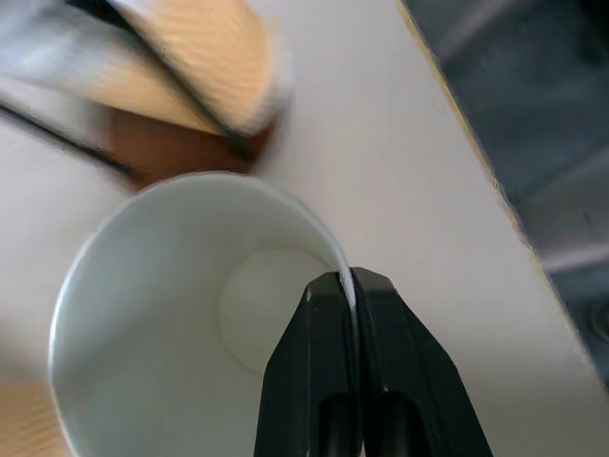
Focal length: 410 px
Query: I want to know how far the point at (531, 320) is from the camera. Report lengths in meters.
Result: 0.180 meters
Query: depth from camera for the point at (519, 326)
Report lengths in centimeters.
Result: 18.0 centimeters
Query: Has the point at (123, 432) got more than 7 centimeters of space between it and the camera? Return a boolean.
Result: true
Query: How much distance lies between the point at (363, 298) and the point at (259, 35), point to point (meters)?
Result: 0.140 meters
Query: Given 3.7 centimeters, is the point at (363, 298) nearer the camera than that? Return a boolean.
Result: false
